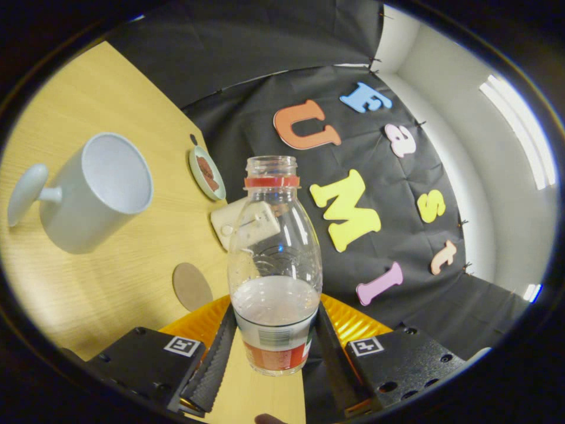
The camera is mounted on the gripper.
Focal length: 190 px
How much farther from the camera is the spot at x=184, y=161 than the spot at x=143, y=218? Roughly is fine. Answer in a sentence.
The spot at x=184, y=161 sits 25cm further back.
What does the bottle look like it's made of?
It looks like clear plastic.
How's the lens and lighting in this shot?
Fisheye view with dark corners, bright overhead light on the right.
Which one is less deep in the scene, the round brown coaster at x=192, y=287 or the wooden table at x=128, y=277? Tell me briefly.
The wooden table.
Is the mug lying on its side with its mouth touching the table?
No, the mug is standing upright on its base.
